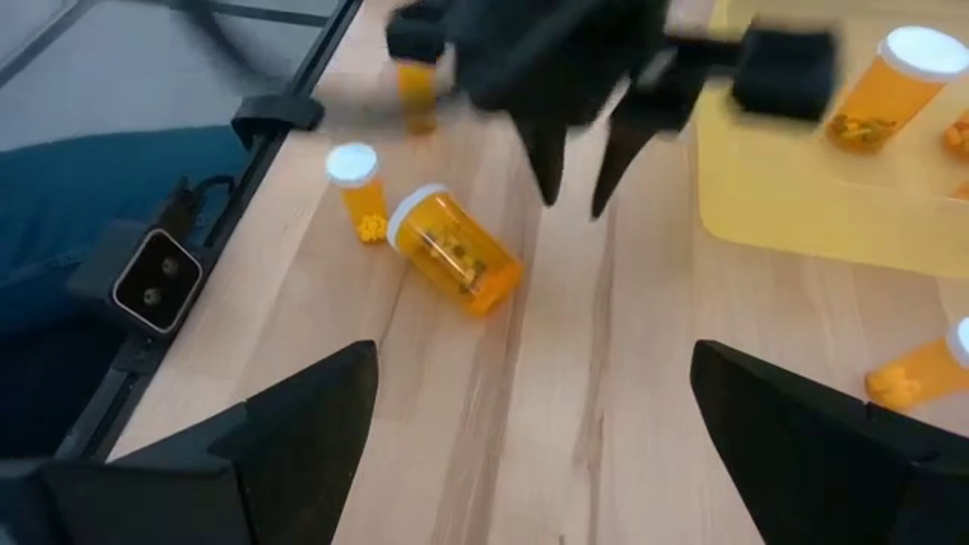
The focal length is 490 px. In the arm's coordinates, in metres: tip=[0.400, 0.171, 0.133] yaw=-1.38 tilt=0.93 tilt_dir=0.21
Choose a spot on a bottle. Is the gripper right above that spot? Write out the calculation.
Bottle: at (927, 373)
Spot straight below the gripper: (516, 478)
Offset right in the image ≈ 0.189 m
Offset up in the image ≈ 0.039 m
Image right, in the arm's axes = (cos(yaw), sin(yaw)) = (cos(-1.38), sin(-1.38)) = (0.190, -0.982)
Image up, in the arm's axes = (-sin(yaw), cos(yaw)) = (0.982, 0.190)
Move = offset right × image right + offset up × image up = 0.189 × (0.190, -0.982) + 0.039 × (0.982, 0.190) = (0.074, -0.178) m
Goal = tip + move = (0.400, 0.171) + (0.074, -0.178) = (0.474, -0.007) m
Length of the move = √(0.074² + (-0.178)²) = 0.193 m
Lined up (within 0.02 m)? 0.193 ≥ 0.02, so no
